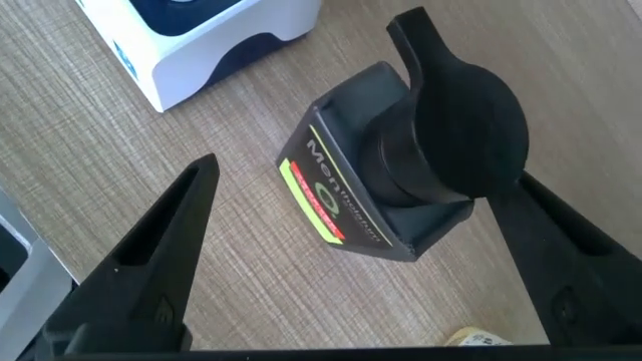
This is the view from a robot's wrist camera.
How distant is the surface at <203, 148> from the surface at <84, 17>? (in millimeters)
~104 mm
How far from the camera would you say the surface at <190, 92> is? (in millimeters)
Looks like 190 mm.
For this image, determine the depth of the surface at <133, 211>. (in millimeters)
Approximately 185 mm.
How far is the surface at <84, 17> from where the picture was taken? (in millimeters)
That's 194 mm.
How far does the surface at <219, 81> lie from the point of view of this shot? (in millimeters)
Roughly 204 mm from the viewpoint.
Could you work out the distance between the surface at <269, 43> and the surface at <281, 139>? (in millimeters)
It comes to 60 mm.
Give me the depth of the surface at <203, 148>. (in millimeters)
Depth: 200 mm.
Work out how far the surface at <219, 81> is from the surface at <190, 92>. (in millimeters)
21 mm
